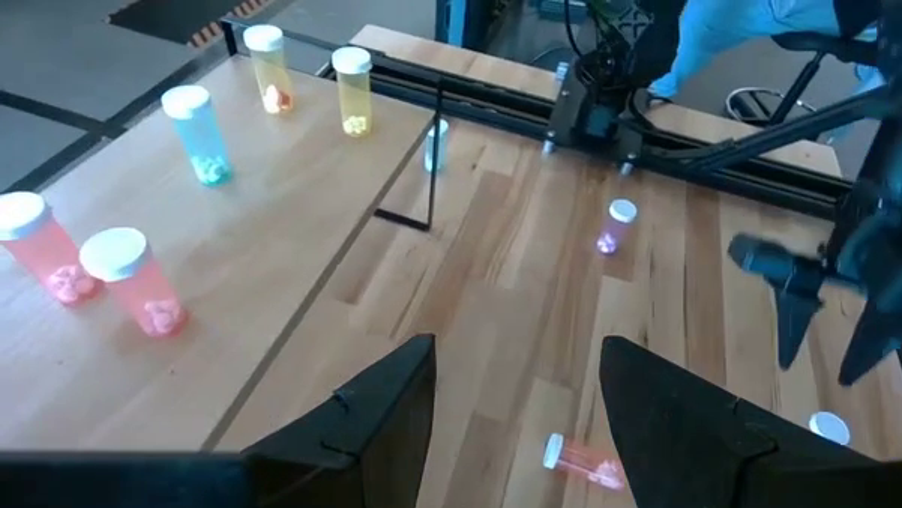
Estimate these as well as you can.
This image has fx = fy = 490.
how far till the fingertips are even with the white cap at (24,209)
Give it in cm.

12.7

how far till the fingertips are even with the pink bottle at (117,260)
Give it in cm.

10.9

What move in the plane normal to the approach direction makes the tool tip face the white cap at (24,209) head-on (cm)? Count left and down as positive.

(22.8, -0.6)

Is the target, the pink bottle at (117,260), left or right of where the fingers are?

left

